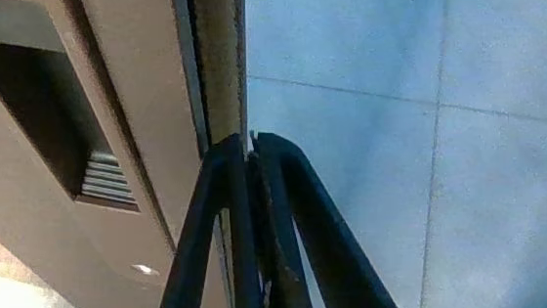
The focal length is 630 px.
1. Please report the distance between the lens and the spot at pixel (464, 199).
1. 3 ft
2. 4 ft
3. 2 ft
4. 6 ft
2.
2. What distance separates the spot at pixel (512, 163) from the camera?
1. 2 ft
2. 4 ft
2.
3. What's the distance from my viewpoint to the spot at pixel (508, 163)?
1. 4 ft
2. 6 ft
1.
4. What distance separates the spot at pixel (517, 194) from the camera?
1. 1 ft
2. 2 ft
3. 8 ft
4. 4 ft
4.
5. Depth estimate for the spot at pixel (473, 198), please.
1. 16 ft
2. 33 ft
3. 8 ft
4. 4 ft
4.
